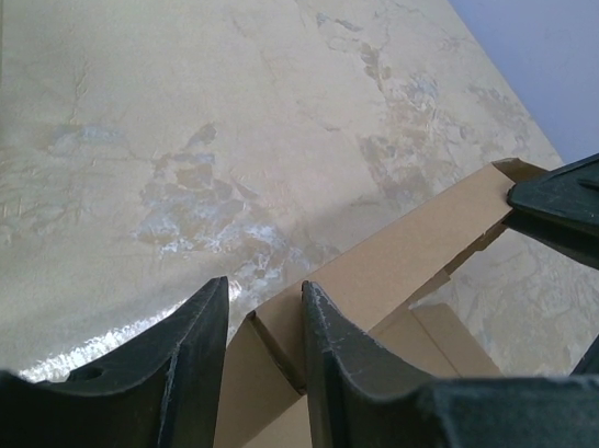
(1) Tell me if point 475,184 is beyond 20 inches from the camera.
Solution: no
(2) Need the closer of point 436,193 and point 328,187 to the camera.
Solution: Point 328,187 is nearer the lens.
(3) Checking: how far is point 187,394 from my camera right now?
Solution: 3.2 inches.
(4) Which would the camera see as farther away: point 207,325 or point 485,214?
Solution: That's point 485,214.
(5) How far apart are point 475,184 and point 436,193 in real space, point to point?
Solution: ~8.1 inches
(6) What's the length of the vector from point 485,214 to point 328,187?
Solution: I get 6.4 inches.
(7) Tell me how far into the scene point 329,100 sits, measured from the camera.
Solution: 16.6 inches, roughly.
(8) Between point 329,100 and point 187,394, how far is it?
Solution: Best guess: 14.8 inches.
